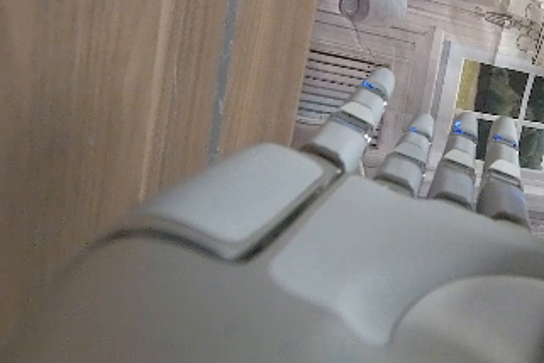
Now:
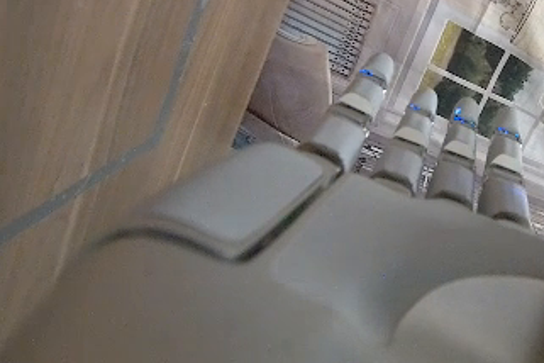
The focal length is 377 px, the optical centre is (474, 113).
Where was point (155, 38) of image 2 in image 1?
[178, 158]
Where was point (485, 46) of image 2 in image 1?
[507, 75]
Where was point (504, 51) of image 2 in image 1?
[528, 74]
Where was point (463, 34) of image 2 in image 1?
[483, 69]
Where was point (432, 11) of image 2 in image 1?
[447, 54]
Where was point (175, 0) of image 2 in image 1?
[192, 112]
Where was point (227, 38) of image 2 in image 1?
[250, 138]
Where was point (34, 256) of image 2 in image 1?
out of view
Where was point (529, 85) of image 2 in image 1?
out of view
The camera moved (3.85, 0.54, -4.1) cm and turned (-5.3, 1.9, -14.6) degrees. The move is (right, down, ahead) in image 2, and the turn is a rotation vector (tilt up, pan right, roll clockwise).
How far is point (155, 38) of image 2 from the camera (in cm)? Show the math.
Match in image 1: (178, 158)
Lens distortion: small, but non-square pixels can throw off triangulation
Depth ≈ 32.8 cm
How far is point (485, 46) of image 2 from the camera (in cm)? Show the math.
Match in image 1: (507, 75)
Lens distortion: small
Corrected for the turn = (507, 75) rotated by (5.3, -1.9, 14.6) degrees = (508, 48)
Parallax in x = 508 - 485 = 23 px
Pixels from centre = 508 - 474 = 34 px
Depth = (focal length × move right - pixels from centre × move ahead) / parallax = (377 × 3.85 - 34 × (-4.1)) / 23 = (1451.45 - (-139.4)) / 23 = 1590.85 / 23 = 69.2 cm
